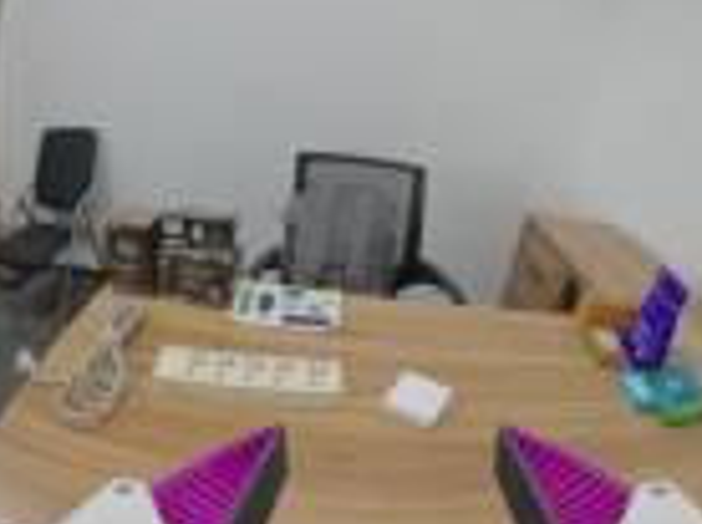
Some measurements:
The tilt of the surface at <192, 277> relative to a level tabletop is 88 deg.
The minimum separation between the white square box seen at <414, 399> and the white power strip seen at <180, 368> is 5.5 cm.
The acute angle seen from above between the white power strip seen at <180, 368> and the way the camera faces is 83 deg.
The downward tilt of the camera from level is 26 deg.
